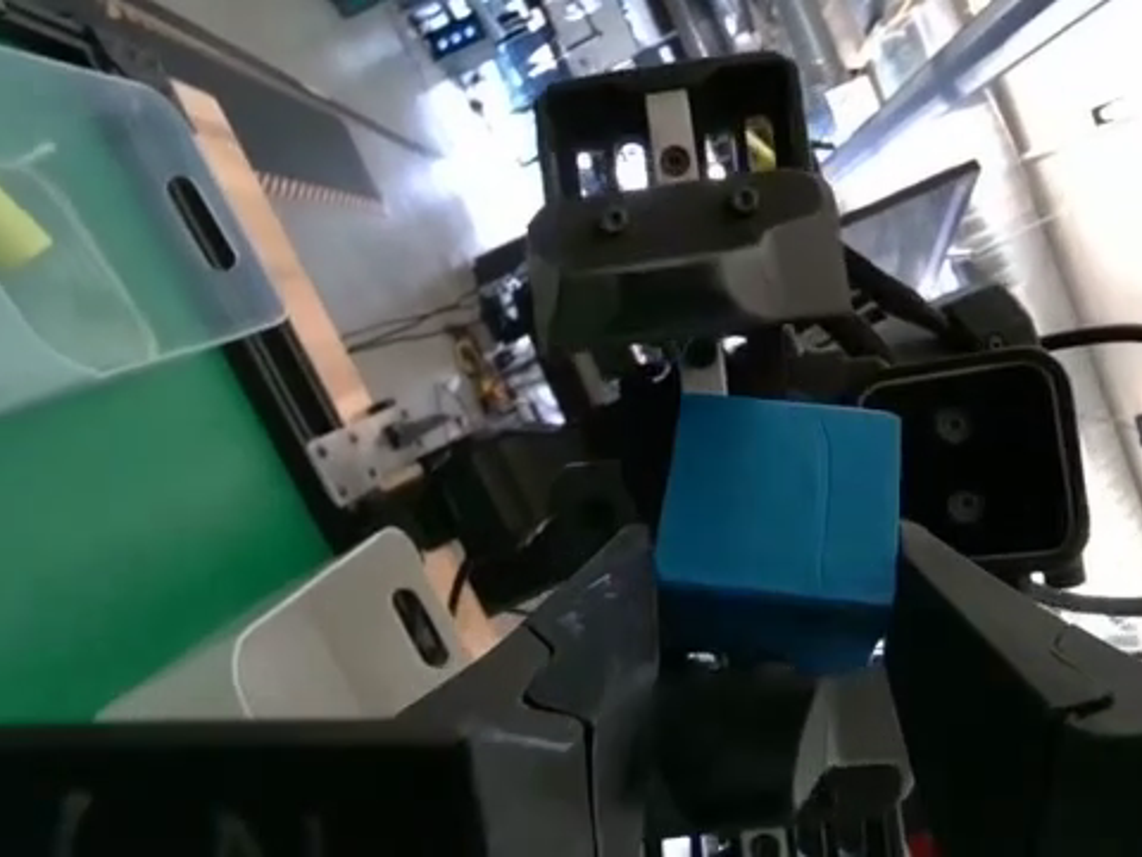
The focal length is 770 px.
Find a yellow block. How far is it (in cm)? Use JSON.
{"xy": [1, 227], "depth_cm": 34.5}
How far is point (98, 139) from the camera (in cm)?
41.9
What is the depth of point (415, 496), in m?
0.58
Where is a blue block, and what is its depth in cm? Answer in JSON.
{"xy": [779, 522], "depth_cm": 9.8}
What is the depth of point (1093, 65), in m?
3.22
